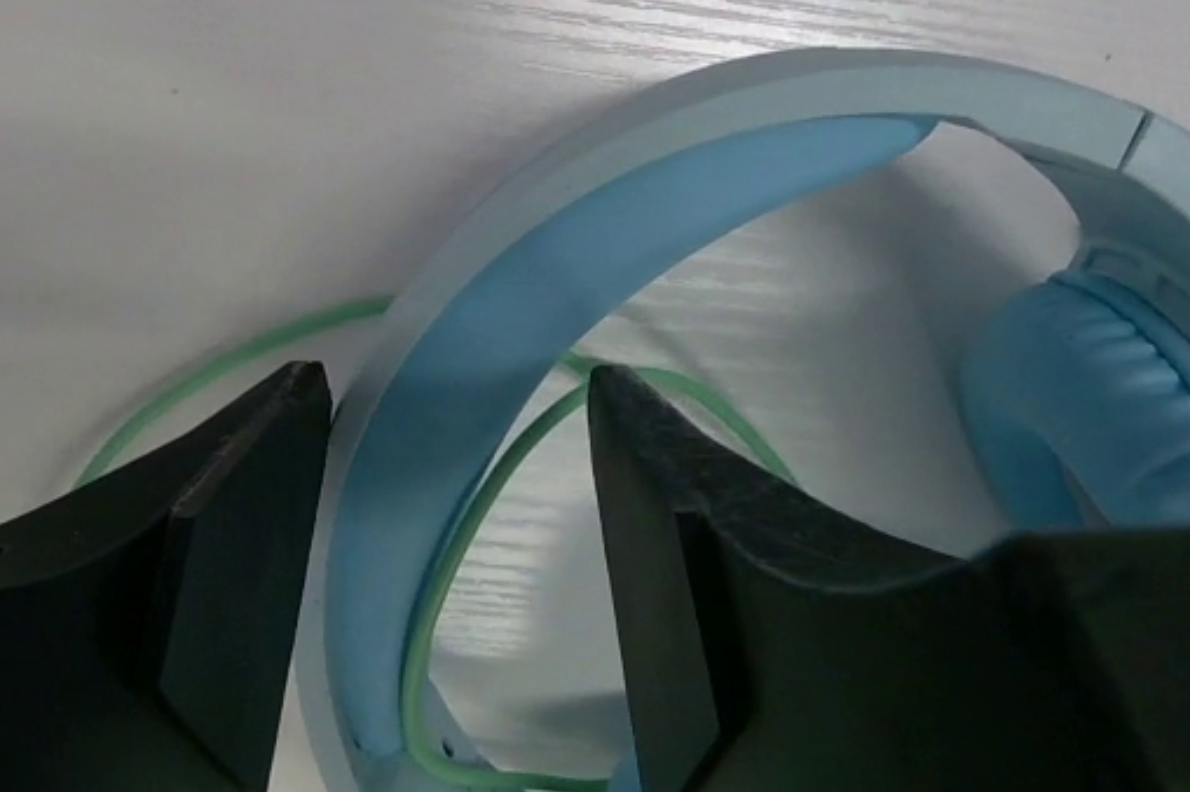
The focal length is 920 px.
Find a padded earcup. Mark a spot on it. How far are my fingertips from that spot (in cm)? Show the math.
Where the fingertips would meet: pixel (455, 380), depth ≈ 14.9 cm
Padded earcup: pixel (1081, 383), depth ≈ 14.5 cm
Forward = object depth - fingertip depth = 14.5 - 14.9 = -0.4 cm
Right of the fingertips ≈ 10.0 cm
Down from the fingertips ≈ 0.0 cm
Distance = sqrt(forward^2 + right^2 + down^2) = sqrt((-0.4)^2 + 10.0^2 + 0.0^2) = 10.0 cm
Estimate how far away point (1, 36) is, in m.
0.166
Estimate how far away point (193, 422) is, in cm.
18.3
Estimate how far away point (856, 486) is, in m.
0.204
